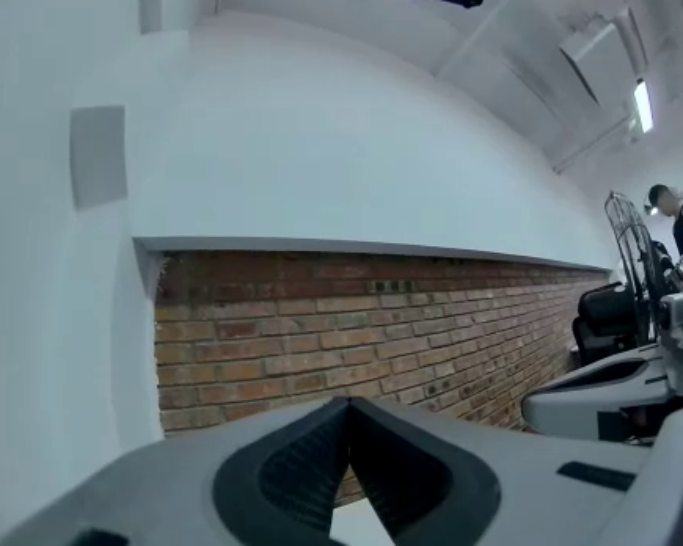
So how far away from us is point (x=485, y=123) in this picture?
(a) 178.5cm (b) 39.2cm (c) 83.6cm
a
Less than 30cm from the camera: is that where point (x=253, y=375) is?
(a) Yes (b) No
b
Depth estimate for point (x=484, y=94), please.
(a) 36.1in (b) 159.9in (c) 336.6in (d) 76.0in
d
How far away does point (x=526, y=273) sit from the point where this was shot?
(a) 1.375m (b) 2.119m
a
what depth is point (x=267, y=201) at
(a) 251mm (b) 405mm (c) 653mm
c
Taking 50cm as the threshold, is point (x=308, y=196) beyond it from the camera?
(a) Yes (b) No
a
